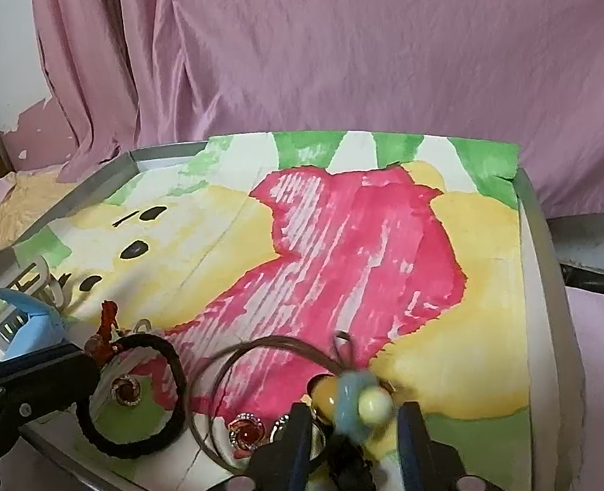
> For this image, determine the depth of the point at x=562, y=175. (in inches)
27.7 inches.
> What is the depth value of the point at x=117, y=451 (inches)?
4.7 inches.
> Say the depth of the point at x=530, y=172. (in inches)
29.2 inches.
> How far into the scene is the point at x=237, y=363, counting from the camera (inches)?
6.1 inches.
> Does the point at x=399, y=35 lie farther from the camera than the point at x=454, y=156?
Yes.
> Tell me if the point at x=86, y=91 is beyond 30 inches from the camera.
Yes.
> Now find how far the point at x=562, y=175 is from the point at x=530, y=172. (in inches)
3.1 inches.
